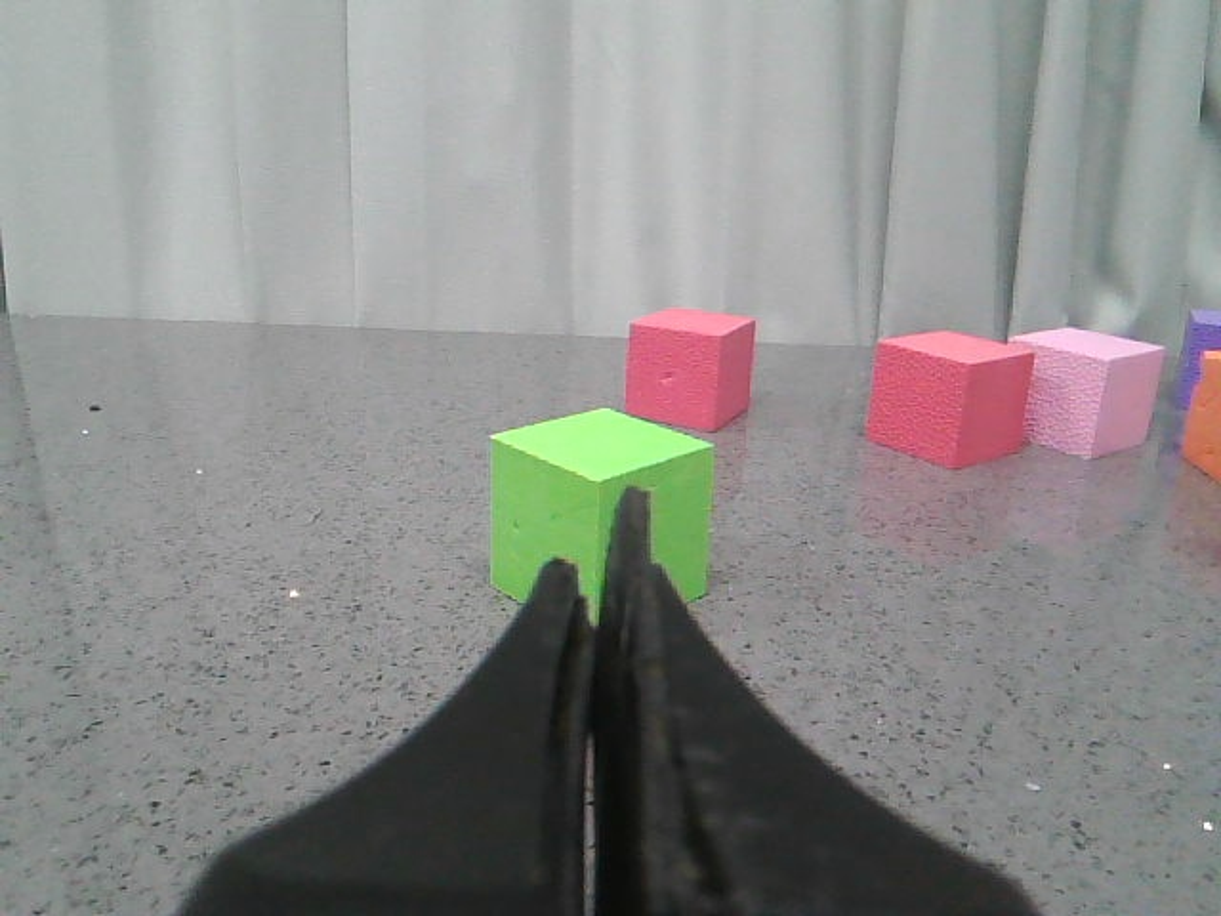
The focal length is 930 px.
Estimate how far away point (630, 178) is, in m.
0.761
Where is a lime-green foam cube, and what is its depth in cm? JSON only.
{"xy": [561, 472], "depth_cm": 31.9}
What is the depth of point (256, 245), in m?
0.777
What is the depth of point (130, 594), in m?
0.349
